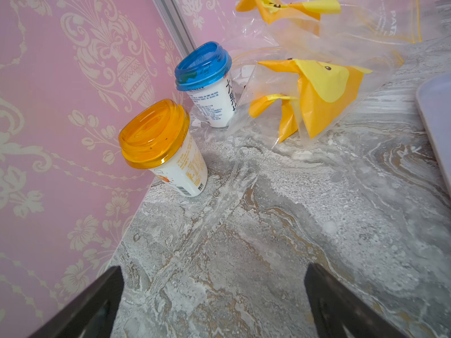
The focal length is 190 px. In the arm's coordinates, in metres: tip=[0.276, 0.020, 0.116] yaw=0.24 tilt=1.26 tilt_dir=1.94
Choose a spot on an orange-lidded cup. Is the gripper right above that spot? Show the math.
Orange-lidded cup: pixel (159, 147)
Spot straight below the gripper: (262, 311)
Gap right in the image ≈ -0.065 m
Gap up in the image ≈ 0.124 m
Image right, in the arm's axes = (cos(yaw), sin(yaw)) = (cos(0.24), sin(0.24)) = (0.971, 0.238)
Image up, in the arm's axes = (-sin(yaw), cos(yaw)) = (-0.238, 0.971)
Move = gap right × image right + gap up × image up = -0.065 × (0.971, 0.238) + 0.124 × (-0.238, 0.971) = (-0.093, 0.105) m
New position = tip + move = (0.276, 0.020) + (-0.093, 0.105) = (0.183, 0.125) m
Length of the move = √((-0.093)² + 0.105²) = 0.140 m
Lined up (within 0.02 m)? 0.140 ≥ 0.02, so no
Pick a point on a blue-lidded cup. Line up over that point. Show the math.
Blue-lidded cup: pixel (203, 78)
Spot straight below the gripper: (262, 311)
Gap right in the image ≈ -0.020 m
Gap up in the image ≈ 0.249 m
Image right, in the arm's axes = (cos(yaw), sin(yaw)) = (cos(0.24), sin(0.24)) = (0.971, 0.238)
Image up, in the arm's axes = (-sin(yaw), cos(yaw)) = (-0.238, 0.971)
Move = gap right × image right + gap up × image up = -0.020 × (0.971, 0.238) + 0.249 × (-0.238, 0.971) = (-0.079, 0.237) m
New position = tip + move = (0.276, 0.020) + (-0.079, 0.237) = (0.197, 0.257) m
Length of the move = √((-0.079)² + 0.237²) = 0.250 m
Lined up before the move (within 0.02 m)? 0.250 ≥ 0.02, so no
